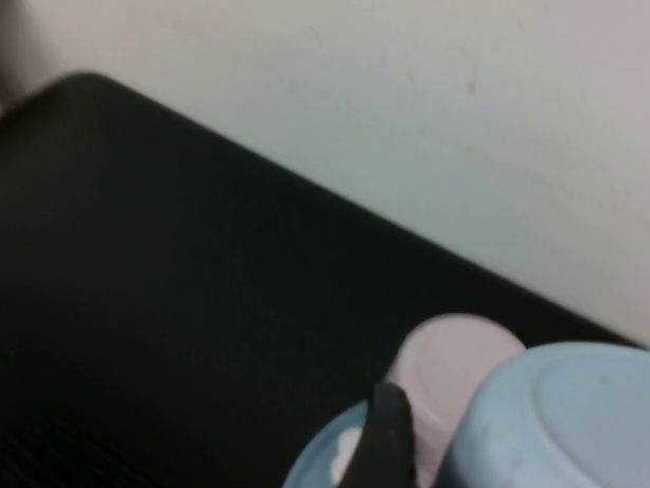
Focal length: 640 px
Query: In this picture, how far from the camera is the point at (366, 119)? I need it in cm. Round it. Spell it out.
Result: Forty-four centimetres.
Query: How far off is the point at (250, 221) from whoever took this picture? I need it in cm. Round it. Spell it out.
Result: Forty-four centimetres.
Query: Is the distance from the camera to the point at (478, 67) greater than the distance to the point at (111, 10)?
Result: No.
